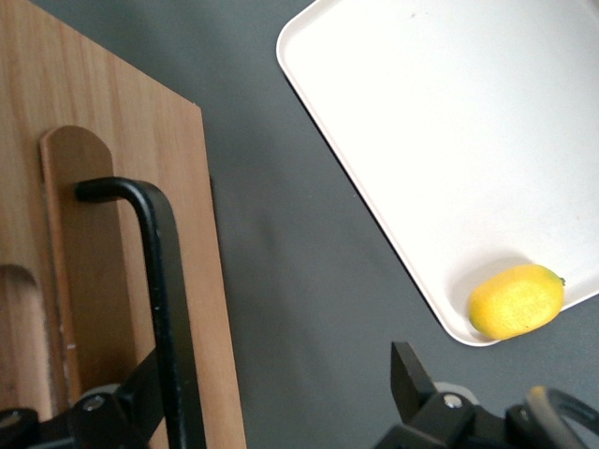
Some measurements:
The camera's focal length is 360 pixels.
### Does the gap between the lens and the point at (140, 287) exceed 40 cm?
No.

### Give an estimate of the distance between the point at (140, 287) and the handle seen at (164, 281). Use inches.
Around 2.5 in.

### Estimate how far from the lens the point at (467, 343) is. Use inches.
I'd estimate 13.4 in.

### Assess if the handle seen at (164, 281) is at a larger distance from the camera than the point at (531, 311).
No.

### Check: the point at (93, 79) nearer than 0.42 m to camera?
Yes.

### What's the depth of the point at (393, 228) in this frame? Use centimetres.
I'd say 36.7 cm.

